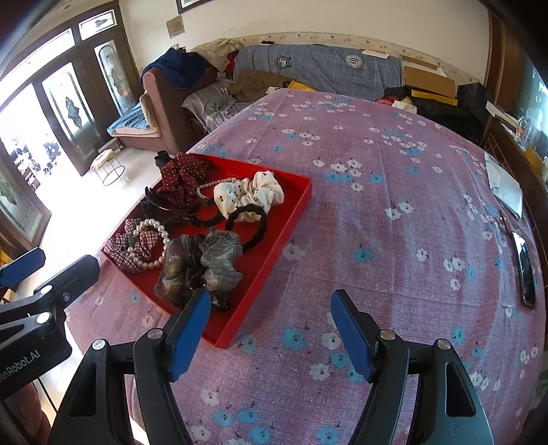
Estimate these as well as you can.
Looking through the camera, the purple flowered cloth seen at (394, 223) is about 26.6 cm away.
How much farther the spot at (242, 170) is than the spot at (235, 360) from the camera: 13.9 cm.
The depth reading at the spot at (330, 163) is 34.7 cm.
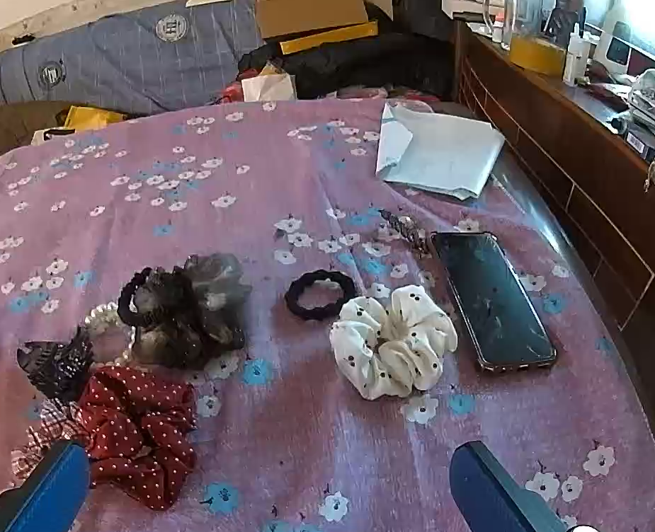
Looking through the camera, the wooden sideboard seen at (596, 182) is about 53.1 cm away.
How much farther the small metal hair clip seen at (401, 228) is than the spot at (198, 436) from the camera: 15.8 cm.
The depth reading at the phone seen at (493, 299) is 36.2 cm.
